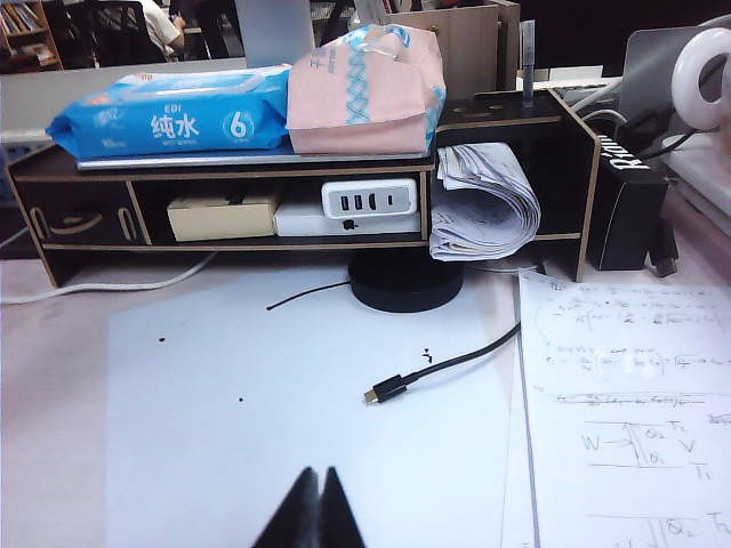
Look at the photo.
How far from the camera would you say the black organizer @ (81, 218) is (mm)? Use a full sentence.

From the lens, the black organizer @ (81, 218) is about 446 millimeters away.

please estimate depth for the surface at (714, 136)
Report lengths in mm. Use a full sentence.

Judging by eye, the surface at (714, 136) is 545 millimeters from the camera.

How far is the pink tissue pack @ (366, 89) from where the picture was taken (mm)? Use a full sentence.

The pink tissue pack @ (366, 89) lies at roughly 385 millimeters from the camera.

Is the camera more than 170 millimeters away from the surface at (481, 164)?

Yep.

